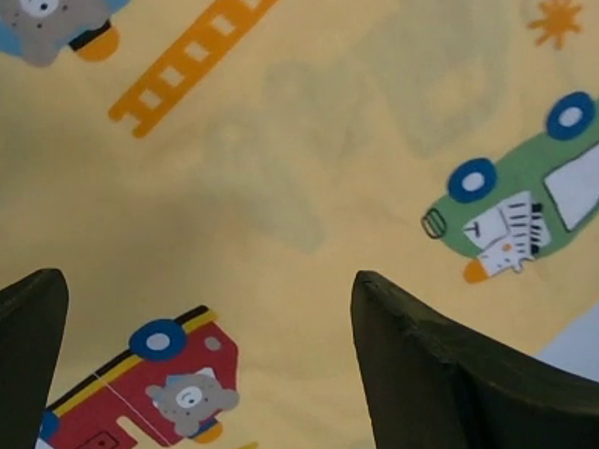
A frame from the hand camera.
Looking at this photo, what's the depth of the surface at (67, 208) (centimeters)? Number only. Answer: 17.7
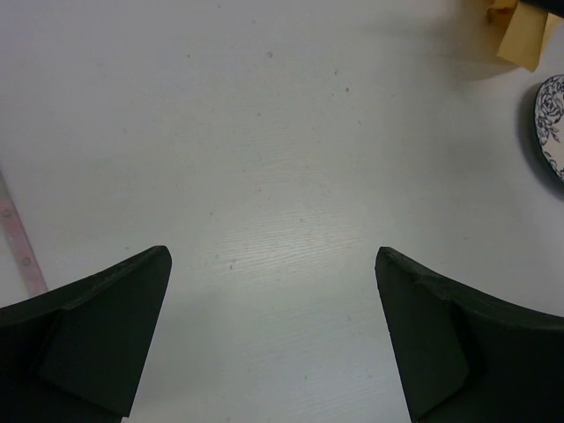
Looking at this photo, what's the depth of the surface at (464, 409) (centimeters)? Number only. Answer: 7.9
